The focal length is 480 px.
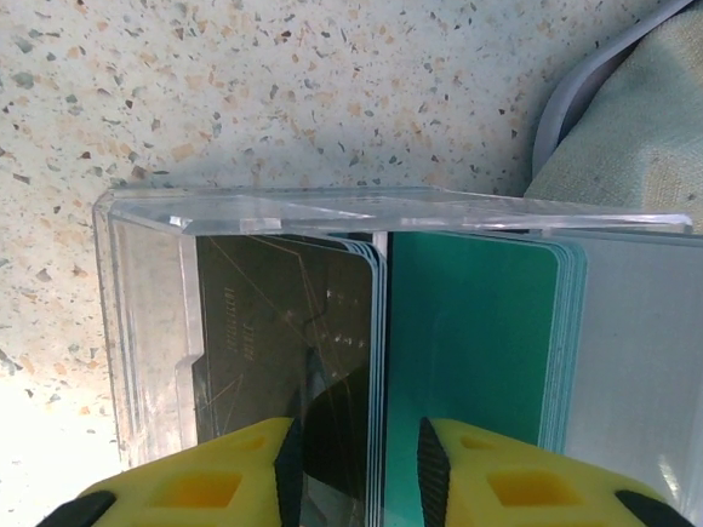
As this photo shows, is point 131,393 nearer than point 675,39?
Yes

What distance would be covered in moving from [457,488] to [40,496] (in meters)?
0.114

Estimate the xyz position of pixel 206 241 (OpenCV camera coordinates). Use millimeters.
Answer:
(-32, -5, 105)

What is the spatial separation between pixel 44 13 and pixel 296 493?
112 mm

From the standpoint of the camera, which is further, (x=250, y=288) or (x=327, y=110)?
(x=327, y=110)

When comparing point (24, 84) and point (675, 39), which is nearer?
point (24, 84)

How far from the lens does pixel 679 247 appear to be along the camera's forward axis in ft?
0.280

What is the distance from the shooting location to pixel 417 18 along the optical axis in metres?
0.133

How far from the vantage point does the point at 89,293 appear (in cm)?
11.6

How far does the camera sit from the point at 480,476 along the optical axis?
6.7 centimetres

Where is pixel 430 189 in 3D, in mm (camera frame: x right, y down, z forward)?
(24, -23, 146)

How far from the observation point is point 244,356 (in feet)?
0.338

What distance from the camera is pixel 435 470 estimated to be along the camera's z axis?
0.075m

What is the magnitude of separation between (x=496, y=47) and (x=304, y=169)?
71mm

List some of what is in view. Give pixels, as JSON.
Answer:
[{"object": "clear tray", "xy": [147, 309]}]

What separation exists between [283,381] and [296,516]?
0.082 ft

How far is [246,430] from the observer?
0.271 feet

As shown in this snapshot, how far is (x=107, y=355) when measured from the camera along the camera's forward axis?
0.120 metres
